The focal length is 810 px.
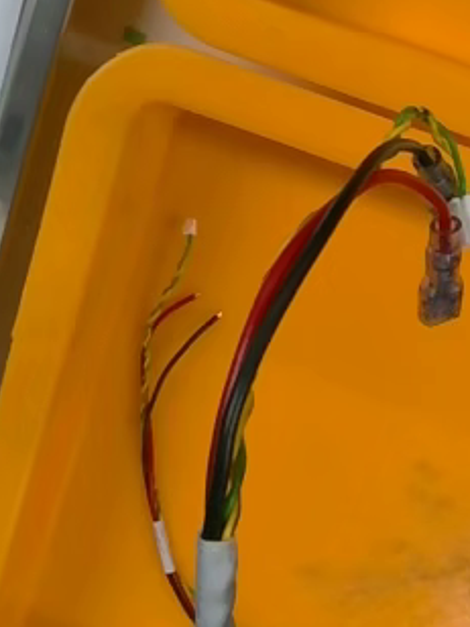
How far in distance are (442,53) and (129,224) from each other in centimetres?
11.6

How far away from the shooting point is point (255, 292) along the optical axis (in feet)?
0.948

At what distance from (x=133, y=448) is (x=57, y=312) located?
3.91 inches

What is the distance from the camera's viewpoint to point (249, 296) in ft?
0.950

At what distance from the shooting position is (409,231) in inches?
10.90

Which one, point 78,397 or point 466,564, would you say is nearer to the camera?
point 78,397

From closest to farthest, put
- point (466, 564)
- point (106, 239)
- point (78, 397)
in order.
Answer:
point (106, 239)
point (78, 397)
point (466, 564)

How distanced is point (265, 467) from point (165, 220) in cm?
10.2

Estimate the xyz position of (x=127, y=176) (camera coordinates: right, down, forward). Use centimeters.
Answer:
(-3.1, -3.9, 22.6)

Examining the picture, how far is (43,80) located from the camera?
0.248 metres

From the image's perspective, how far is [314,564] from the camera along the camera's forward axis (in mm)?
321

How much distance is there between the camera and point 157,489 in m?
0.318

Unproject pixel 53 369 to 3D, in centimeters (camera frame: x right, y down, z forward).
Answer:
(-5.3, 1.6, 23.5)

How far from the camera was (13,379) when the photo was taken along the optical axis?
23.7cm

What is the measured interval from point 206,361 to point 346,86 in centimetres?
12.8

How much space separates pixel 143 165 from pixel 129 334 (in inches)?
2.87

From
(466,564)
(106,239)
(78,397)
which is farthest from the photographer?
(466,564)

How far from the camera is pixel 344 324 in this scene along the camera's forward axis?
29.0 cm

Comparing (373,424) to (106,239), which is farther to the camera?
(373,424)

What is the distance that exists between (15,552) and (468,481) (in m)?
0.167

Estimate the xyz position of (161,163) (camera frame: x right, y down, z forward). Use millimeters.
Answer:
(-25, -52, 276)

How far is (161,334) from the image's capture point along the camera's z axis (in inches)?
11.68
